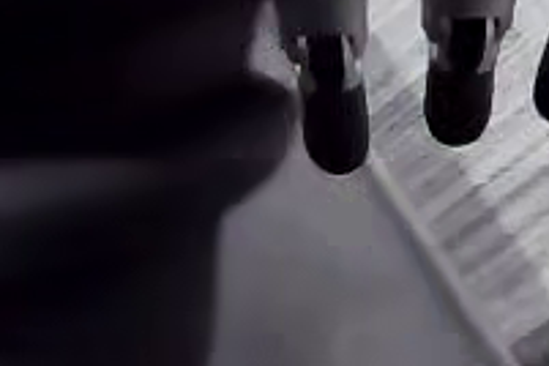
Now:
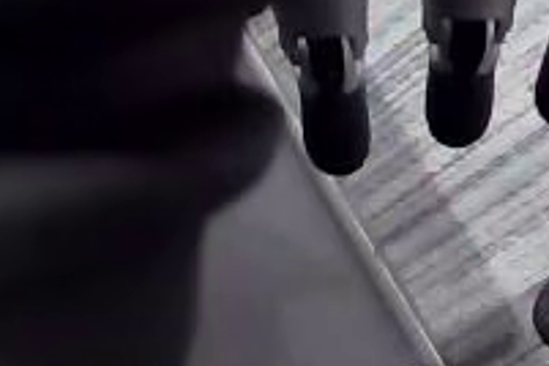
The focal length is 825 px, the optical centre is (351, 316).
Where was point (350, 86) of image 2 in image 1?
on the gripper
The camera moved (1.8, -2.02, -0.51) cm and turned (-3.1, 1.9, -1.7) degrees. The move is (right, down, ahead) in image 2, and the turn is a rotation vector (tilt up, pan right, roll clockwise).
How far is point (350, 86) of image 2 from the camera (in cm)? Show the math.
Same point in image 1: it moves with the camera, so can't triangulate
Depth ≈ 15.3 cm
